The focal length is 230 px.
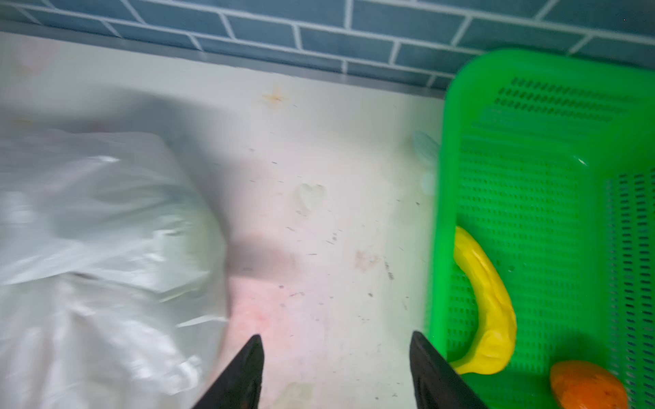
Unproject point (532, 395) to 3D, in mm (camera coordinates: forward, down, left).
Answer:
(264, 198, -231)

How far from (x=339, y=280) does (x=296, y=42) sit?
0.29 metres

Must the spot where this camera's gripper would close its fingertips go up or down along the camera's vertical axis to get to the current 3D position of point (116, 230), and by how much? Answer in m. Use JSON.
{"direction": "up", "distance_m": 0.037}

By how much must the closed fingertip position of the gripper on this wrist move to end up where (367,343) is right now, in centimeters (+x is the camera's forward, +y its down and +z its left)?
(17.8, 9.5, -4.2)

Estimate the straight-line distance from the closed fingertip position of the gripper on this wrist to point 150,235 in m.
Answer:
0.19

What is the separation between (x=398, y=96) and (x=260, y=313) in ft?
1.07

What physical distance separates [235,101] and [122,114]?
0.504ft

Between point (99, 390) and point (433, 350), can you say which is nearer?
point (433, 350)

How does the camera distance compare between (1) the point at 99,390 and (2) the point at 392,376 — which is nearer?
(1) the point at 99,390

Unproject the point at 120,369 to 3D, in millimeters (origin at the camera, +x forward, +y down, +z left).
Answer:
(191, 122, 177)

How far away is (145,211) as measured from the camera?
0.664ft

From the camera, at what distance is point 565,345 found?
0.892 ft

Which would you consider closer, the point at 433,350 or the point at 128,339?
the point at 433,350

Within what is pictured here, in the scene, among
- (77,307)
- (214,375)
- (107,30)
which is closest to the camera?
(77,307)

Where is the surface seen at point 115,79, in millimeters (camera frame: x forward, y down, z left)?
(321, -175, 303)

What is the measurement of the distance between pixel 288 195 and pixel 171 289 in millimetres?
153

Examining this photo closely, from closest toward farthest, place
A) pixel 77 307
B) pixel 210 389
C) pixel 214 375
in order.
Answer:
pixel 210 389, pixel 77 307, pixel 214 375

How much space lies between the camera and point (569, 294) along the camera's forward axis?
28.0 cm

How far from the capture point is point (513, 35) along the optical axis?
0.762 feet

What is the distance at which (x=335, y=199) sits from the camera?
0.30 meters

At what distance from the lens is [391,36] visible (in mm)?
263

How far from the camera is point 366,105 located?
32.3 cm

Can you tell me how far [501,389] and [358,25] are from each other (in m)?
0.42

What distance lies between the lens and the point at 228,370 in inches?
2.88

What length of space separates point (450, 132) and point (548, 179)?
0.659 ft

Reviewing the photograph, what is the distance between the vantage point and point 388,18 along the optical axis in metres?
0.25

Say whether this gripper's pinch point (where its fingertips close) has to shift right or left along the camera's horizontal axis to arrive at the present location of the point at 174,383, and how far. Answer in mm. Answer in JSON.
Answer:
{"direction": "left", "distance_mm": 121}
